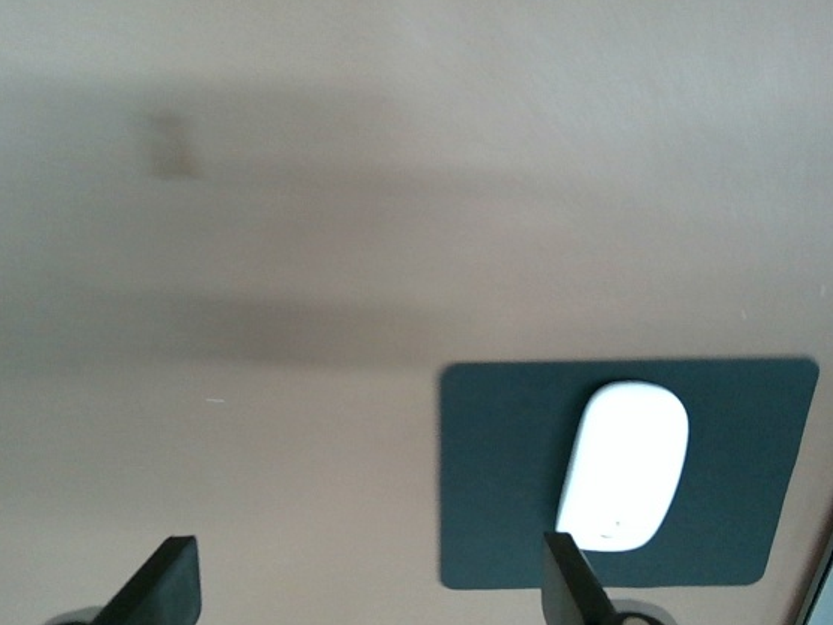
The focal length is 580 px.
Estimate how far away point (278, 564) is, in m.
0.368
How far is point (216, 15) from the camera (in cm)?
24.5
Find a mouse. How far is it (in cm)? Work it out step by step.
Pixel: (630, 449)
Opposite edges: (572, 454), (678, 482)
Apparent span = √((678 - 572)² + (482 - 454)²) = 110 px
True span ≈ 6.1 cm
Depth = focal length × true span / apparent span = 580 × 6.1 / 110 = 32.2 cm
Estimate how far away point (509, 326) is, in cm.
30.2
